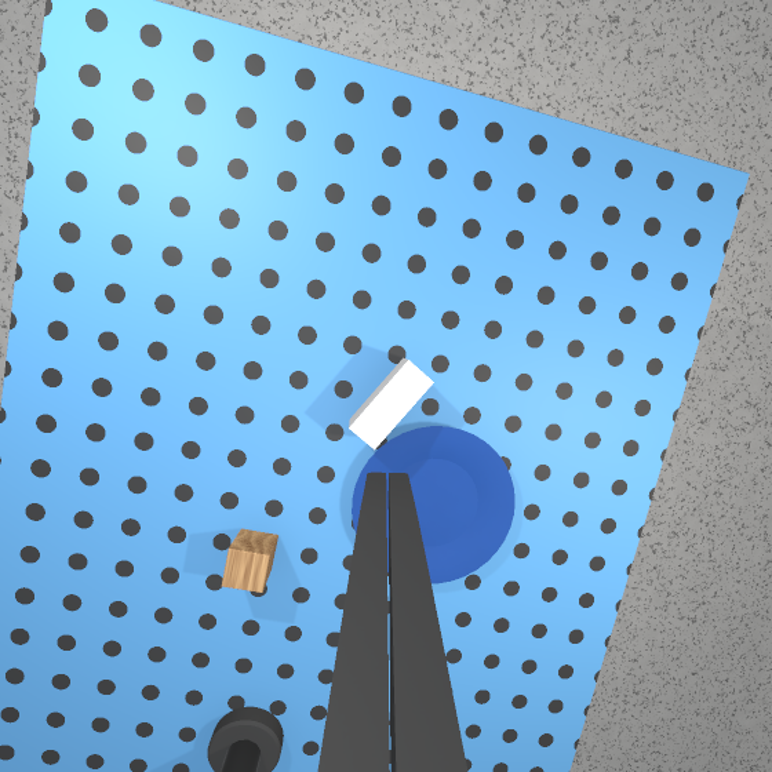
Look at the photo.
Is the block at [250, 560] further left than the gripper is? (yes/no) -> Yes.
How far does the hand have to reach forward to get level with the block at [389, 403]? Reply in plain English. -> Something like 230 millimeters.
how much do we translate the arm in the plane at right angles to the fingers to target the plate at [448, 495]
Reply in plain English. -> Move 78 millimeters right and 243 millimeters down to align with the plate at [448, 495].
